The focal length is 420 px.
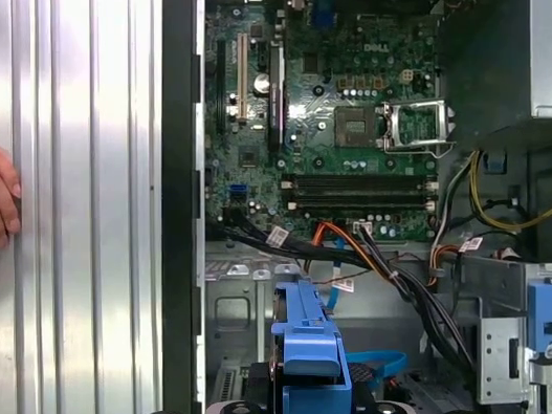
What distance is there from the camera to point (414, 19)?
44.2cm

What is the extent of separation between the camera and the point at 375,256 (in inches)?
14.80

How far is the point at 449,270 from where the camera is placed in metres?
0.40

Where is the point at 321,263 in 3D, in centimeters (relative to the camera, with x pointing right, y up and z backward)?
(4.2, -5.3, -38.9)

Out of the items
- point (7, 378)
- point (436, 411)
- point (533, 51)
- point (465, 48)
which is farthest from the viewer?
point (7, 378)

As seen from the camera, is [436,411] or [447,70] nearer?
[436,411]

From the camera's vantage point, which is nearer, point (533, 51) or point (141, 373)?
point (533, 51)

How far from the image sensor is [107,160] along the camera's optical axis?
43.9 centimetres

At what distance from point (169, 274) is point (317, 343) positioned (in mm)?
152

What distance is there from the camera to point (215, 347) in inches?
16.86

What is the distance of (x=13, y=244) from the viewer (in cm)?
43.0

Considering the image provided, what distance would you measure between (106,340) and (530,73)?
45.1 centimetres

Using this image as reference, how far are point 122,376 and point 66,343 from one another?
68 millimetres

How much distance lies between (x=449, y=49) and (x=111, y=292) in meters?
0.43

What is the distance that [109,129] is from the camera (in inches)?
17.36

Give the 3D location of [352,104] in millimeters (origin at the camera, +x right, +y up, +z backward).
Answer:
(79, 106, -434)

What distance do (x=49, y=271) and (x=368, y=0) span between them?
1.340 feet

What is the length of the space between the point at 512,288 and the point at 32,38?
511mm

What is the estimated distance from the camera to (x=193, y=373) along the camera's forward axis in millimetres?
266

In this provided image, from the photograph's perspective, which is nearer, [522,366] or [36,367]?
[522,366]

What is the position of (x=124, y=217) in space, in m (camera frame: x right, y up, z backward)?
(-0.159, -0.011, -0.437)

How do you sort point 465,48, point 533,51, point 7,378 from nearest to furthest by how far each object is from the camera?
1. point 533,51
2. point 465,48
3. point 7,378

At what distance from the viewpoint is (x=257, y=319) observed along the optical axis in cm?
43.1
